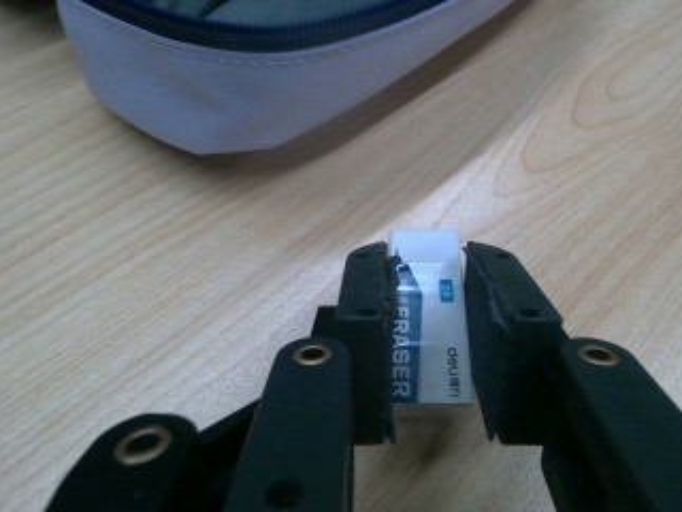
**Measure the surface at (533,429) to the surface at (582,105), straight line.**
12.9 centimetres

**What's the distance to the surface at (504,152) from the camera position?**
14.8 centimetres

**Seen from the camera, which is farther off, the surface at (335,186) or the surface at (486,434)?**
The surface at (335,186)

**How far does the surface at (582,105) lie from the point of view of this shot?**
15.8 centimetres

**From this vantage point, how far off is the surface at (331,376)?**
6.6 centimetres

**Estimate the real-world distance between the surface at (395,133) and the surface at (486,434).**
10.0 centimetres

**Can you tell if the surface at (395,133) is closer to the camera than the surface at (533,429)? Write 1 for yes and 0 for no.**
0

**Can you estimate how far the surface at (331,376) is from the surface at (504,152)?**
11.0 centimetres

